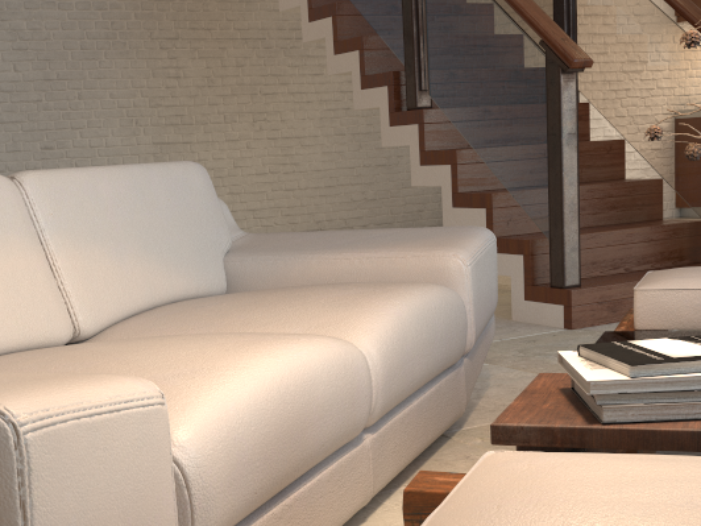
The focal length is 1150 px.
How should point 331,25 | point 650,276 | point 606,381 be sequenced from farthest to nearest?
point 331,25
point 650,276
point 606,381

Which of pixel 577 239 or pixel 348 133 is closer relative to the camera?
pixel 577 239

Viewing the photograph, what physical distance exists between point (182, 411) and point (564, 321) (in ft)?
10.5

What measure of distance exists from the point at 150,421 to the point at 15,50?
7951mm

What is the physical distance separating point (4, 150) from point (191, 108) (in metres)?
1.57

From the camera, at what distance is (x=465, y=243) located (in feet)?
10.2

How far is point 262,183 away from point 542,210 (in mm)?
5429

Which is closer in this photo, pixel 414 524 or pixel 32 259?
pixel 414 524

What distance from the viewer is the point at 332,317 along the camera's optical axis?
240 centimetres

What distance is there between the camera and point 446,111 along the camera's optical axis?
5.31m

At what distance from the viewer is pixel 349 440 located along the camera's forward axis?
7.24ft

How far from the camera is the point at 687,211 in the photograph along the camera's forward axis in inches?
403

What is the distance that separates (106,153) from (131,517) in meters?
8.11

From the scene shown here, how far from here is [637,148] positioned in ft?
18.2

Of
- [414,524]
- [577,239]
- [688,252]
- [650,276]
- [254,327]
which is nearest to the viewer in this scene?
[414,524]

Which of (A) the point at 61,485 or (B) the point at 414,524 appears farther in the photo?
(B) the point at 414,524

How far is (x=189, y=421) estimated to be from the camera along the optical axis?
161cm

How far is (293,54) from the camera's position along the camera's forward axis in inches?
396

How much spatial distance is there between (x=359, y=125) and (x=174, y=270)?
7.58 m

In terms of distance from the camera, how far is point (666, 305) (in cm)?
267

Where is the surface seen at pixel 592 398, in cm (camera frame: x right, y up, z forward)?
(33, -19, 156)

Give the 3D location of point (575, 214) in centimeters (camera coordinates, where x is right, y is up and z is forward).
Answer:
(90, 19, 464)

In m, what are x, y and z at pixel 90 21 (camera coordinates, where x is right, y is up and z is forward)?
(-2.02, 1.85, 9.15)
